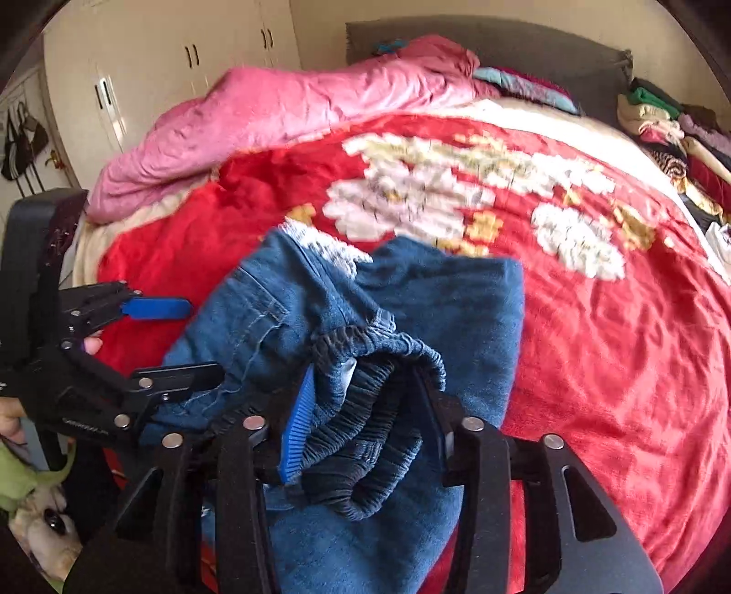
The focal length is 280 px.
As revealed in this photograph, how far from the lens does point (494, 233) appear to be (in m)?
0.217

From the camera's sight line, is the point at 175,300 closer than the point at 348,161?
Yes

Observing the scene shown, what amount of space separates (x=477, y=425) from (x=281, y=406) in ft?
0.202

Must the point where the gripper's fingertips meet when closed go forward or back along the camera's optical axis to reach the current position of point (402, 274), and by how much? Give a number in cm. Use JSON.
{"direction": "forward", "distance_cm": 3.8}

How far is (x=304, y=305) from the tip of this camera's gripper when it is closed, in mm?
50

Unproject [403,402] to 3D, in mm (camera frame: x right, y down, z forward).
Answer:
(17, 43, 113)

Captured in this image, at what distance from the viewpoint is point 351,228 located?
242 millimetres

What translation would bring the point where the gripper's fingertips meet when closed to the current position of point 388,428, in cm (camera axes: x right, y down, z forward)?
(1.0, 1.7, -2.1)

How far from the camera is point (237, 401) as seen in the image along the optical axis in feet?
0.436

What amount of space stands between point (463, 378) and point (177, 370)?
0.473 ft

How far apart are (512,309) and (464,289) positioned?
0.096 feet

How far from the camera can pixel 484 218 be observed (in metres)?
0.231

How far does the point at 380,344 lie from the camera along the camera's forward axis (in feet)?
0.333

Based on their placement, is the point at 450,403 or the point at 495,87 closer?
the point at 450,403

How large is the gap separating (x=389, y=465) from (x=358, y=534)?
4.2cm

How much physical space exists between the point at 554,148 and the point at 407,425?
575mm

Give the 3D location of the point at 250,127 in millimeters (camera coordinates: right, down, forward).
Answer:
(-218, -334, 439)

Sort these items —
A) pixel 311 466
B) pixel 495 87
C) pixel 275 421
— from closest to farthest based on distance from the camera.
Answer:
1. pixel 275 421
2. pixel 311 466
3. pixel 495 87

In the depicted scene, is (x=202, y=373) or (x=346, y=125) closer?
(x=202, y=373)

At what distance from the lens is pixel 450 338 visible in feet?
0.439

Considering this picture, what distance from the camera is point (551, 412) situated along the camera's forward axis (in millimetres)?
115

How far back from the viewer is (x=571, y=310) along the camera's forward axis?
15.8cm

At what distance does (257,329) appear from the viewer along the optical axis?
5.67 inches

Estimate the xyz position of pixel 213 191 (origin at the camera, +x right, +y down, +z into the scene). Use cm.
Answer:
(-23.8, -17.3, 37.6)

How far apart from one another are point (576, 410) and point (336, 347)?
0.134m

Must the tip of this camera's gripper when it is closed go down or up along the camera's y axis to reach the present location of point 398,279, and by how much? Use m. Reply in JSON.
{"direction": "up", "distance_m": 0.048}

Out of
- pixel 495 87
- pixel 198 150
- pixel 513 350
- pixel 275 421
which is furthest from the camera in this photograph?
pixel 495 87
